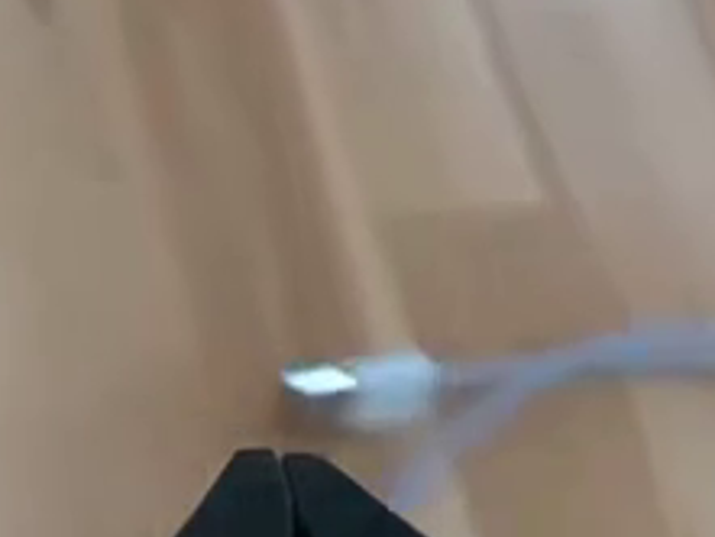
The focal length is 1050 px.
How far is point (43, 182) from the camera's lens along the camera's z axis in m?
0.212

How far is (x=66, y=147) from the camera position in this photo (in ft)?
0.712

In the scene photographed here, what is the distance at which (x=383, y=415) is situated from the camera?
0.746 feet

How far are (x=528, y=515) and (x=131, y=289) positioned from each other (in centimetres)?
10.0

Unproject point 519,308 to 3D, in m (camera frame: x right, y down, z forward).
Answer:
(0.036, 0.010, 0.255)

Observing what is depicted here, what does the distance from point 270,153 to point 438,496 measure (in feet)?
0.276

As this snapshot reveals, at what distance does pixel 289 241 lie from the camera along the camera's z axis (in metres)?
0.233

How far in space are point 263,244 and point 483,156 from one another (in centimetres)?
6.7

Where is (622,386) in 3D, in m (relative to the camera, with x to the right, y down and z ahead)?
(0.061, 0.029, 0.261)

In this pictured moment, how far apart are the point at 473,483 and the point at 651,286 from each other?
0.254 ft

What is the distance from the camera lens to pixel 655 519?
0.250 m

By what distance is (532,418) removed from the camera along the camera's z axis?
0.245 m

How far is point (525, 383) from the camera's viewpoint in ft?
0.812

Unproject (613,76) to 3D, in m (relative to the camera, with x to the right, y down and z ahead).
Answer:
(0.066, -0.051, 0.298)

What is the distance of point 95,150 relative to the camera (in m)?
0.220

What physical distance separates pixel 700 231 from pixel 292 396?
0.129m

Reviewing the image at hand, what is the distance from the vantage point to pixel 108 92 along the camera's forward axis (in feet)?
0.743

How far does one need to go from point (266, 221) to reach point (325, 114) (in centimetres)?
3.3
